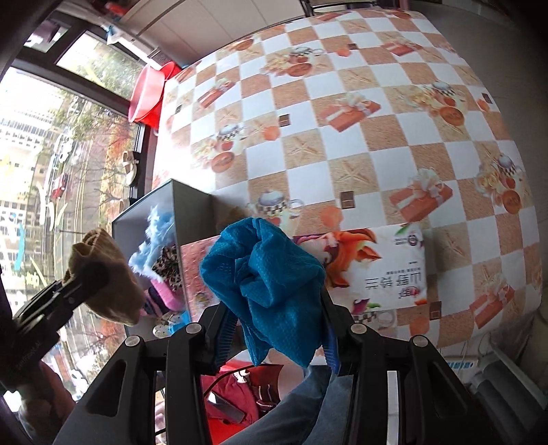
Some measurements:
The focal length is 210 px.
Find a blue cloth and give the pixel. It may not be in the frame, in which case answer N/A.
(271,288)
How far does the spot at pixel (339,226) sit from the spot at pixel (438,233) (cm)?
It comes to 14.9 cm.
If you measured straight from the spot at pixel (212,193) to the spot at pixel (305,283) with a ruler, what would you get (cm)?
Looks like 31.9 cm.
